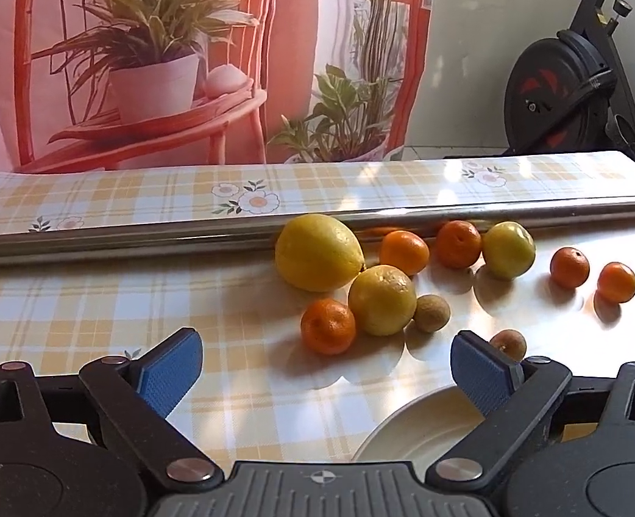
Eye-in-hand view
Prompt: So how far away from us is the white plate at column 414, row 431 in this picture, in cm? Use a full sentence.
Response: Seen from the camera, the white plate at column 414, row 431 lies at a depth of 23.6 cm.

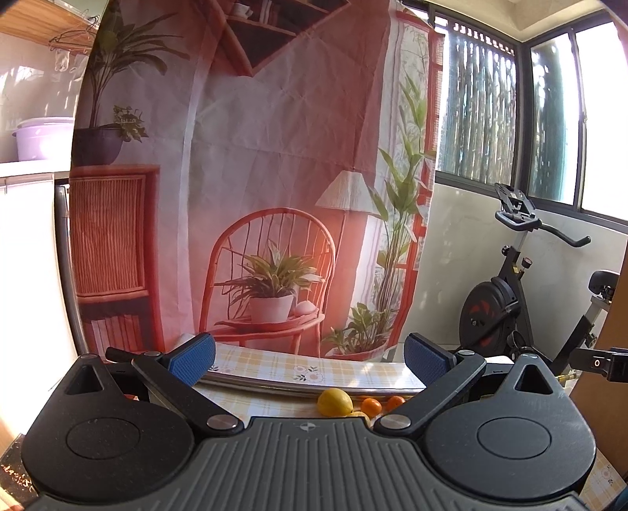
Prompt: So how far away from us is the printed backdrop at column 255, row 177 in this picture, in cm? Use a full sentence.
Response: Seen from the camera, the printed backdrop at column 255, row 177 lies at a depth of 69.2 cm.

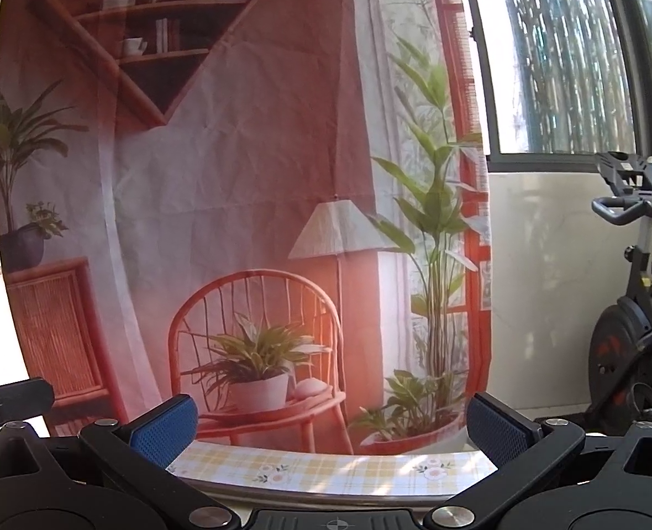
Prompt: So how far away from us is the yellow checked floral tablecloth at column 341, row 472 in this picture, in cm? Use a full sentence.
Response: Seen from the camera, the yellow checked floral tablecloth at column 341, row 472 lies at a depth of 64.4 cm.

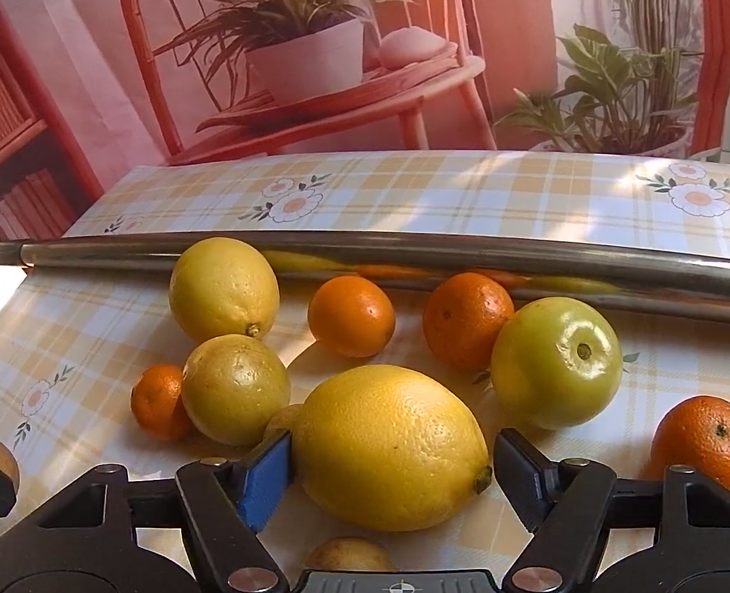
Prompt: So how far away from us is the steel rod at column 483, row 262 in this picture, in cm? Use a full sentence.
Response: Seen from the camera, the steel rod at column 483, row 262 lies at a depth of 20.4 cm.

